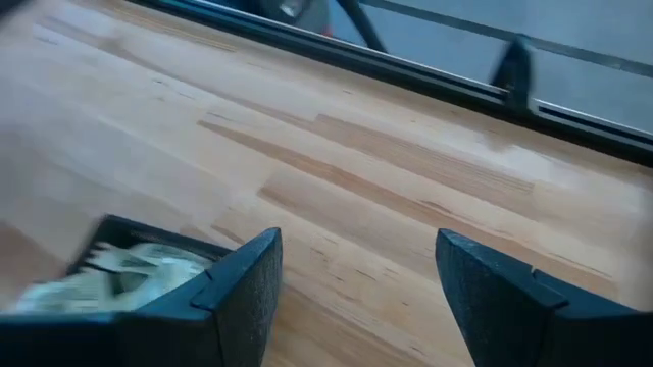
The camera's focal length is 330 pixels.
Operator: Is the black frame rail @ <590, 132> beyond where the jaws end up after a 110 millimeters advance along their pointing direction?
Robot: Yes.
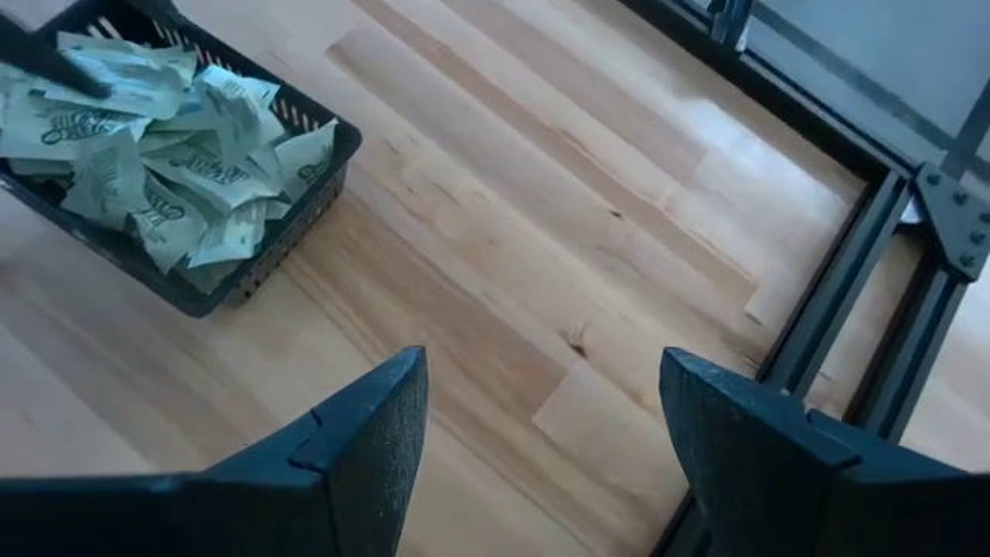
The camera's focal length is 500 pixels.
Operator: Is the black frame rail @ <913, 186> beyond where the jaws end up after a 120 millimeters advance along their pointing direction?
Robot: Yes.
